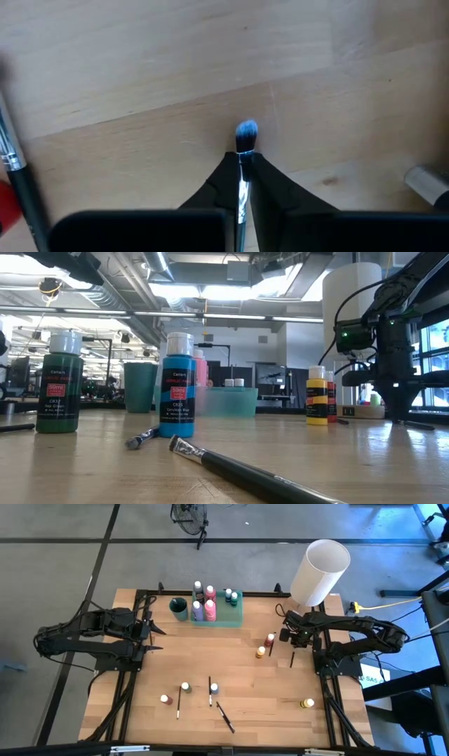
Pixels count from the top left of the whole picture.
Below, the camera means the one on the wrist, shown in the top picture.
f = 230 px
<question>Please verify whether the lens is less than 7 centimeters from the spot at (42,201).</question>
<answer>no</answer>
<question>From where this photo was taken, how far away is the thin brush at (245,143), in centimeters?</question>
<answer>10.1</answer>
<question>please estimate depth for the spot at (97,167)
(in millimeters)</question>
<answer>103</answer>
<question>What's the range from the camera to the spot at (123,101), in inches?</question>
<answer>3.6</answer>
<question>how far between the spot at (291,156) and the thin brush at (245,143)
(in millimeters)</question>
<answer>22</answer>
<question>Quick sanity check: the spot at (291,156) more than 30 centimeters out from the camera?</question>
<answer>no</answer>
